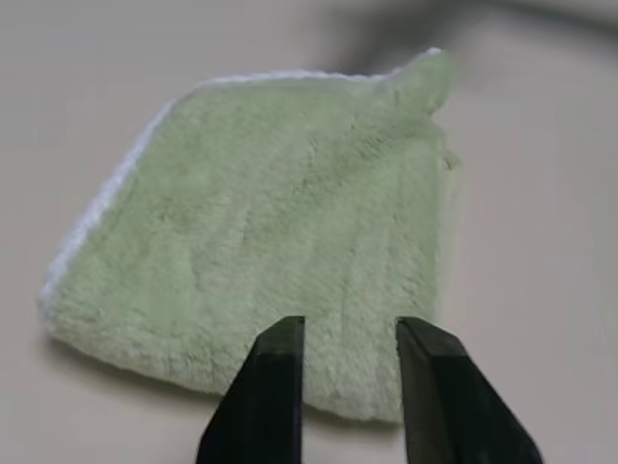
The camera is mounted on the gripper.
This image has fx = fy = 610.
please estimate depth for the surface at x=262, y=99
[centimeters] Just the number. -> 28.1
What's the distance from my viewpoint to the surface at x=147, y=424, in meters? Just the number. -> 0.202
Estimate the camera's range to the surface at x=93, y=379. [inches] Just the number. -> 8.4
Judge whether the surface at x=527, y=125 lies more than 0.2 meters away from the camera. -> yes
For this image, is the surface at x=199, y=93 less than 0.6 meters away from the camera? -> yes
